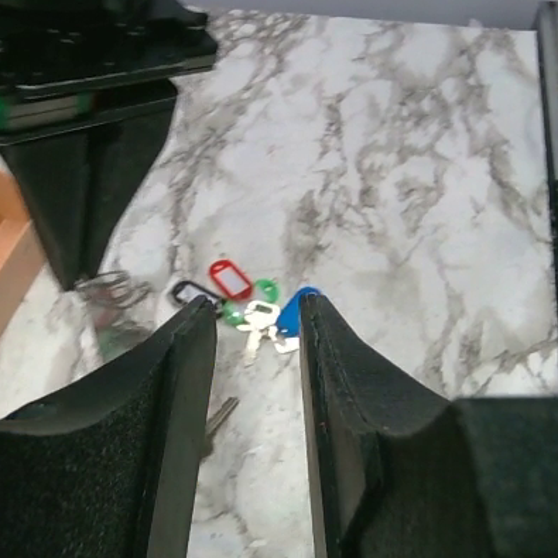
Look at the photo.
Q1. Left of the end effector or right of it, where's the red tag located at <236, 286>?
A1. Left.

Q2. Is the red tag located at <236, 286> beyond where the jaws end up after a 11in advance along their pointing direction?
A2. No.

